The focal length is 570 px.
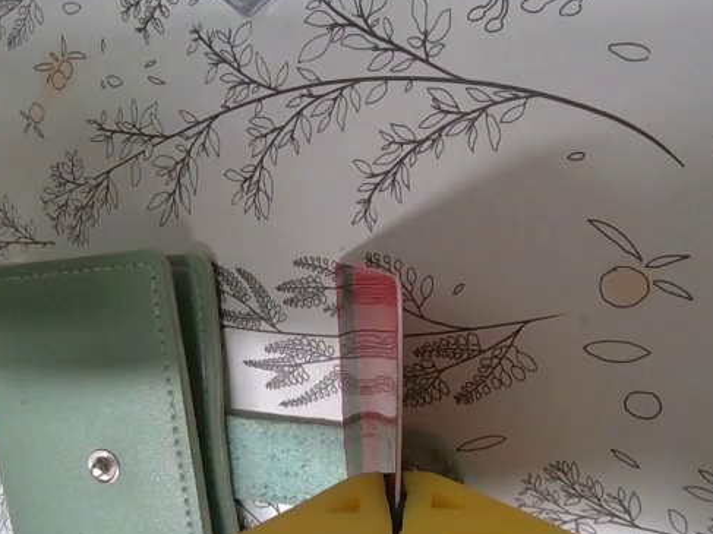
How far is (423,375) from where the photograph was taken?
12.2cm

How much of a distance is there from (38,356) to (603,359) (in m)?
0.134

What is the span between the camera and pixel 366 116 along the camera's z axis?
0.122m

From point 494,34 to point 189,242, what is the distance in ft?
0.284

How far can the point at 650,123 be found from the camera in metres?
0.098

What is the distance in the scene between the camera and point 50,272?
0.142 m

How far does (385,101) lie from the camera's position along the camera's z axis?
119mm

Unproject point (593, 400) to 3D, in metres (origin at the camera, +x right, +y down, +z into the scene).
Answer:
(0.046, 0.026, 0.108)

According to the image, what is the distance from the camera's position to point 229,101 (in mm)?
136

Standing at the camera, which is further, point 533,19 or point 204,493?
point 204,493

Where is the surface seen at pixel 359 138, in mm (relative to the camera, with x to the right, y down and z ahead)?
(1, -27, 123)

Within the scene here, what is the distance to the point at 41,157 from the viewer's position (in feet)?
0.545

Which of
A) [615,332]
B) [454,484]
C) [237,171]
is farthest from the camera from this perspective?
[237,171]

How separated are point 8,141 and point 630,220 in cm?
16.8

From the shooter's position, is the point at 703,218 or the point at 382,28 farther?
the point at 382,28

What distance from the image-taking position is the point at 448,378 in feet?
0.394

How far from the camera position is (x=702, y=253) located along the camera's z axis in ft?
0.318

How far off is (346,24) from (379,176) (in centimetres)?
3.3

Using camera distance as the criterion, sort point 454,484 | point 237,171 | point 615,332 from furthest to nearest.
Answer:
point 237,171, point 615,332, point 454,484

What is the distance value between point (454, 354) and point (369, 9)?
0.074 metres

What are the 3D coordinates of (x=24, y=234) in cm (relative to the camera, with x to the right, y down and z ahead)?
(-9.8, -0.9, 17.3)

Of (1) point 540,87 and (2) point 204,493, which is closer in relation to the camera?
(1) point 540,87
